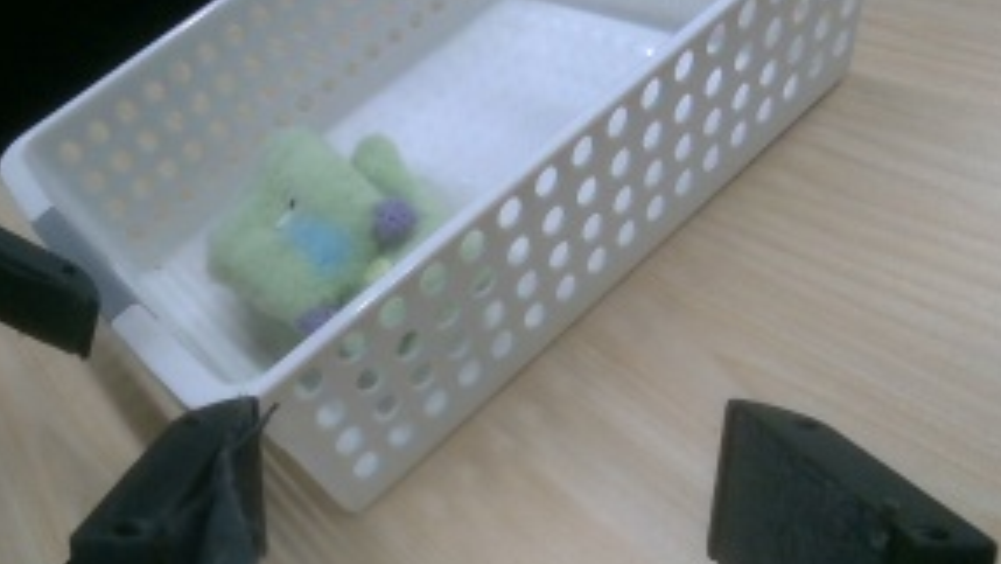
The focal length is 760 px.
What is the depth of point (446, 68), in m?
0.392
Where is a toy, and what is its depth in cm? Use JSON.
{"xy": [334, 211], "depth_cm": 27.2}
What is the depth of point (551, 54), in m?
0.371
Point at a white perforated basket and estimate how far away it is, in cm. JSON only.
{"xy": [442, 54], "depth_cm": 40.0}
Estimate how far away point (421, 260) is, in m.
0.200
